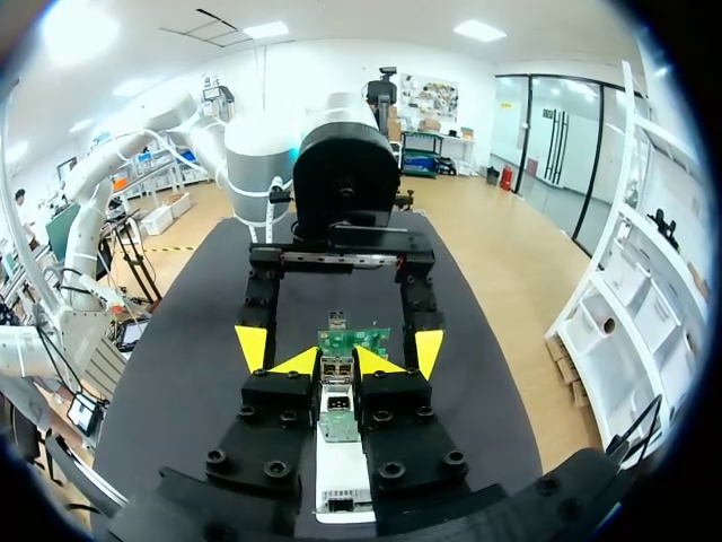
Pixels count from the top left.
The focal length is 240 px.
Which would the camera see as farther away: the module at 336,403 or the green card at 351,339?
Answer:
green card
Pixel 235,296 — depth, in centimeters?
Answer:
44.5
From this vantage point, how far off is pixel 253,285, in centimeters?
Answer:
14.5
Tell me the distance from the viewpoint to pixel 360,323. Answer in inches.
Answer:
15.6
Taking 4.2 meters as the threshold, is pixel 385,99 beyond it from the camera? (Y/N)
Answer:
N
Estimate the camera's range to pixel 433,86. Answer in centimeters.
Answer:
313.0
